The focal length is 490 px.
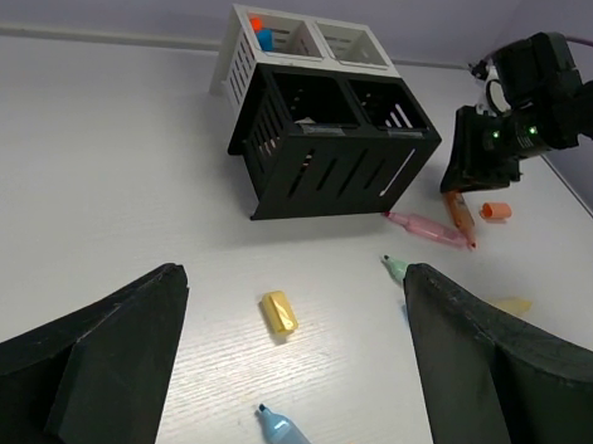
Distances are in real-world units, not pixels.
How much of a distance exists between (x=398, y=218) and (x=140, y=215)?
308 mm

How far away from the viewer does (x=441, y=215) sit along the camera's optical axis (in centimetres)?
65.5

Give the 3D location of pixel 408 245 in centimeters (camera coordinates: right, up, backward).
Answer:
(13.7, -2.9, -59.8)

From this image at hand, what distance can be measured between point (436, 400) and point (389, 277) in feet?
1.47

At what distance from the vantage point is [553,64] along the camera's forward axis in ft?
1.56

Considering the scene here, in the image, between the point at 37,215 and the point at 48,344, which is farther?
the point at 37,215

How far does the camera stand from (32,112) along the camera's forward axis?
0.53 meters

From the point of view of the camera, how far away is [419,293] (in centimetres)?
13.0

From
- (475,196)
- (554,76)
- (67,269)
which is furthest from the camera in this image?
(475,196)

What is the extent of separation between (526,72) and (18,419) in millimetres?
540

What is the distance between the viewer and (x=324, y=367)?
1.503 ft

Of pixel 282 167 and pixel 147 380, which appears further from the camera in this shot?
pixel 282 167

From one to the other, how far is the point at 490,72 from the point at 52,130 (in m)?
0.51

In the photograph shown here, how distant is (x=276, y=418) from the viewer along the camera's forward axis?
0.41m

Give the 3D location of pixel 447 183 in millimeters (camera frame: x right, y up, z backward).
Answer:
(207, 53, -667)

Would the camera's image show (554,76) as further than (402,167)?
No

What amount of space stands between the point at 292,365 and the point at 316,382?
0.03 metres

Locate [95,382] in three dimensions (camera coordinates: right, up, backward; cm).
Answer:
(-3.7, -2.9, -9.1)

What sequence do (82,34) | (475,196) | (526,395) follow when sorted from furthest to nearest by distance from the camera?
(475,196)
(82,34)
(526,395)

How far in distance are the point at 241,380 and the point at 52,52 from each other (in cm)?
45.2

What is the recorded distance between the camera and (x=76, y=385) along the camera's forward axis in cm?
8.3

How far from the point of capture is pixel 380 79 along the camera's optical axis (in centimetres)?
56.3

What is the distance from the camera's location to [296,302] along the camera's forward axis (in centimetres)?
49.3
